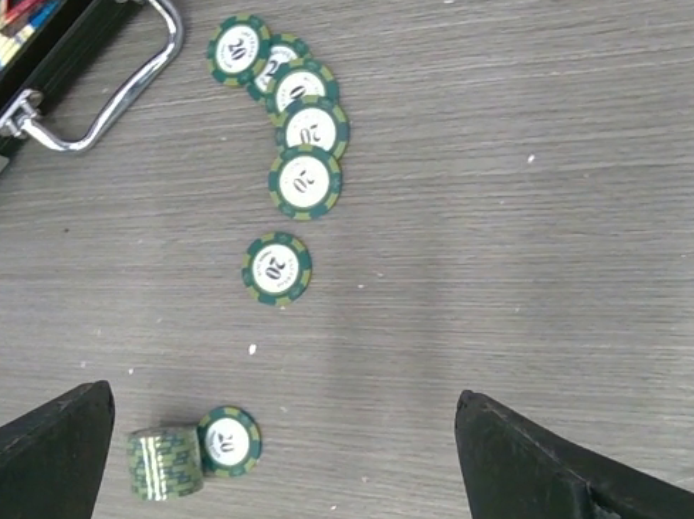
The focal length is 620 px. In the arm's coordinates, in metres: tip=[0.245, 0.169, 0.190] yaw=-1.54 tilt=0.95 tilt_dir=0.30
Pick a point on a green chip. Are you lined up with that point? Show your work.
Green chip: at (240, 46)
Where the gripper would land if lowered straight down: (406, 373)
Offset right in the picture ≈ -0.089 m
Offset up in the picture ≈ 0.180 m
Picture right, in the arm's axes = (cos(yaw), sin(yaw)) = (cos(-1.54), sin(-1.54)) = (0.031, -1.000)
Picture up, in the arm's axes = (-sin(yaw), cos(yaw)) = (1.000, 0.031)
Move = offset right × picture right + offset up × picture up = -0.089 × (0.031, -1.000) + 0.180 × (1.000, 0.031) = (0.177, 0.095) m
Target = tip + move = (0.245, 0.169) + (0.177, 0.095) = (0.422, 0.264) m
Length of the move = √(0.177² + 0.095²) = 0.201 m
Lined up (within 0.02 m)? 0.201 ≥ 0.02, so no
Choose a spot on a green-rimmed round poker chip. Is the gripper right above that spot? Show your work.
Green-rimmed round poker chip: at (277, 263)
Where the gripper would land if lowered straight down: (406, 373)
Offset right in the picture ≈ -0.069 m
Offset up in the picture ≈ 0.059 m
Picture right, in the arm's axes = (cos(yaw), sin(yaw)) = (cos(-1.54), sin(-1.54)) = (0.031, -1.000)
Picture up, in the arm's axes = (-sin(yaw), cos(yaw)) = (1.000, 0.031)
Move = offset right × picture right + offset up × picture up = -0.069 × (0.031, -1.000) + 0.059 × (1.000, 0.031) = (0.057, 0.071) m
Target = tip + move = (0.245, 0.169) + (0.057, 0.071) = (0.302, 0.240) m
Length of the move = √(0.057² + 0.071²) = 0.091 m
Lined up (within 0.02 m)? 0.091 ≥ 0.02, so no
